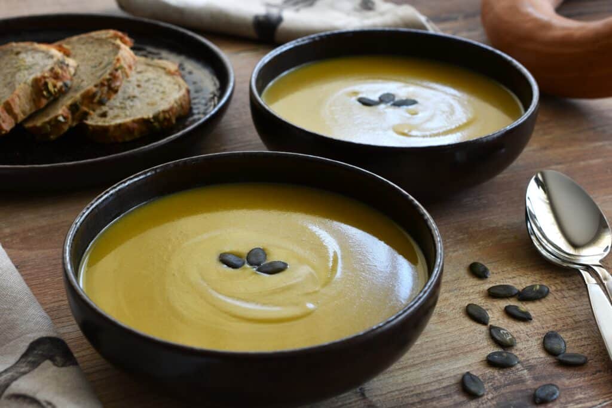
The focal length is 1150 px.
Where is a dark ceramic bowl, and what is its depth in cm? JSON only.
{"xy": [401, 160], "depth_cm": 58.0}
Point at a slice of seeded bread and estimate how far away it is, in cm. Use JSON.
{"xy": [86, 81], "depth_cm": 68.5}
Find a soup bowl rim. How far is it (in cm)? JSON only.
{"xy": [280, 352], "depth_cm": 44.5}
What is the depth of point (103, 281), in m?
0.506
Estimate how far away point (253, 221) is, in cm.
54.5
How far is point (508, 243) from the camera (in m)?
0.597
